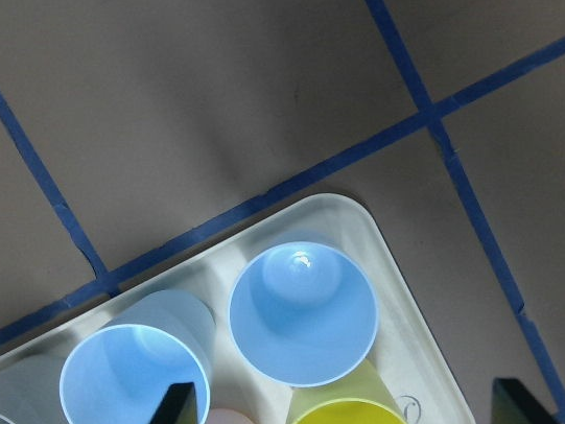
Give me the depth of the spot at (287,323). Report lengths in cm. Maybe 30.5 cm.
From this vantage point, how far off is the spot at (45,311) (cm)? It's 33.4 cm away.
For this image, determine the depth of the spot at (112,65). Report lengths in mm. Around 308 mm.
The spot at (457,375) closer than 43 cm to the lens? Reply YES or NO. YES
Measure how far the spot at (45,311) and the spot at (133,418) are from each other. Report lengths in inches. 4.4 in or so.
